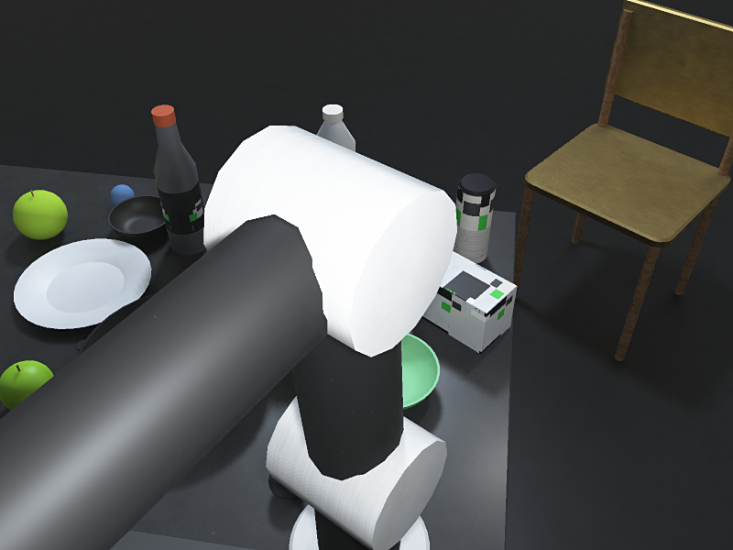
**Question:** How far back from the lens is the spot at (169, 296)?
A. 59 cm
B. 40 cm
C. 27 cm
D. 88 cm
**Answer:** B

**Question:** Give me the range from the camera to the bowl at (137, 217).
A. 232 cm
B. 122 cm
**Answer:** B

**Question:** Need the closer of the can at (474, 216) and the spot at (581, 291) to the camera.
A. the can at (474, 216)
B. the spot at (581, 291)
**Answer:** A

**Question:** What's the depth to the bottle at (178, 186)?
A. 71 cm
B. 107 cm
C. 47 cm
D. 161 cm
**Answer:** B

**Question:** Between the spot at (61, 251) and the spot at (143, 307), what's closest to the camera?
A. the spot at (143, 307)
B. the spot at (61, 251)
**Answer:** A

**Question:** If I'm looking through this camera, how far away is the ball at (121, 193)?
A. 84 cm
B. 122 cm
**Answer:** B

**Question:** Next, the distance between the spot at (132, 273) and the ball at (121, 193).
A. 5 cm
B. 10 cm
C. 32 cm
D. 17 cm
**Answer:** D

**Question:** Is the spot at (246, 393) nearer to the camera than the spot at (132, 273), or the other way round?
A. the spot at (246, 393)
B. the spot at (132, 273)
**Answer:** A

